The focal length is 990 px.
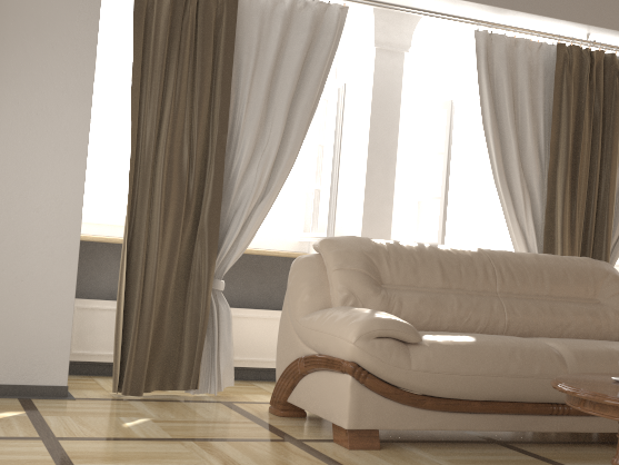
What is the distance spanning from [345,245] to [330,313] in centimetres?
52

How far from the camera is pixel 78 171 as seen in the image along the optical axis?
480 centimetres

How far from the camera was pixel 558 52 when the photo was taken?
19.5 feet

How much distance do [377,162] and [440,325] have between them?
4.98ft

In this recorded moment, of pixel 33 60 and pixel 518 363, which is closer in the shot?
pixel 518 363

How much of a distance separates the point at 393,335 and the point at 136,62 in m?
2.00

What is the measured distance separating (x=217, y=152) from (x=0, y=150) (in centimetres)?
110

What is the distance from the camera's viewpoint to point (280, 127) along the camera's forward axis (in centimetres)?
534

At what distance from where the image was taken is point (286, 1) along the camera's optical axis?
17.7ft

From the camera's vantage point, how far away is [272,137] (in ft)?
17.5

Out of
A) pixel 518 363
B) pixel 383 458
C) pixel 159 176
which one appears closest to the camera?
pixel 383 458

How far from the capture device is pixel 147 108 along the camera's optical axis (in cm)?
504

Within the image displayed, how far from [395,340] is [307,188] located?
215cm

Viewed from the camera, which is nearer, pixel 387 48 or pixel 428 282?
pixel 428 282

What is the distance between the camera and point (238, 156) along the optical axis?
5306mm

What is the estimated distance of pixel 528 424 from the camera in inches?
172

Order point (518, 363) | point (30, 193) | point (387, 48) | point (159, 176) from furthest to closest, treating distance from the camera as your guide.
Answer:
point (387, 48) > point (159, 176) > point (30, 193) > point (518, 363)

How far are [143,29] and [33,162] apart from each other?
92cm

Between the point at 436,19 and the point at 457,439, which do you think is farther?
the point at 436,19

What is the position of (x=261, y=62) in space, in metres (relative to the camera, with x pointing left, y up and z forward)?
(0.26, 0.92, 5.33)

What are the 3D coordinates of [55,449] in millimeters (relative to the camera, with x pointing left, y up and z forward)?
(922, -787, 3583)

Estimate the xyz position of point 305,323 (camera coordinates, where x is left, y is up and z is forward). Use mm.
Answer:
(20, -417, 4543)

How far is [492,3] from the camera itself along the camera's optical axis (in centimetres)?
566
